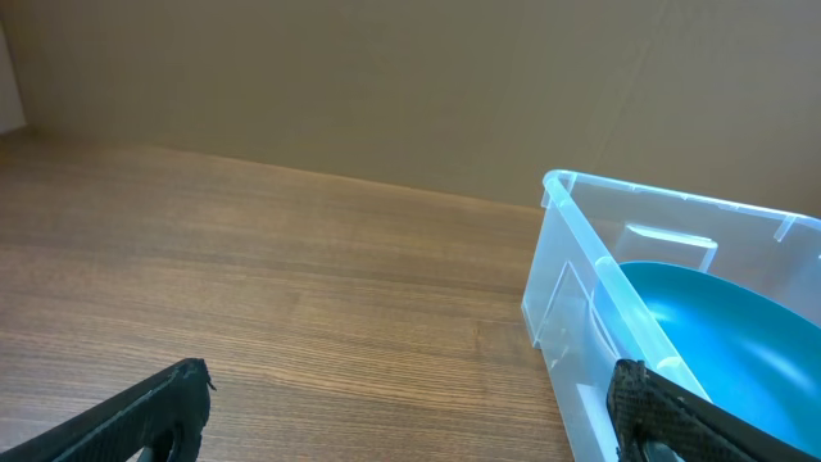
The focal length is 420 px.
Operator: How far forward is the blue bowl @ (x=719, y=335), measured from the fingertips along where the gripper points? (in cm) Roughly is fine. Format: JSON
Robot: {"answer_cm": 22}
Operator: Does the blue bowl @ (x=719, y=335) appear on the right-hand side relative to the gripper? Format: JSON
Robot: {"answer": true}
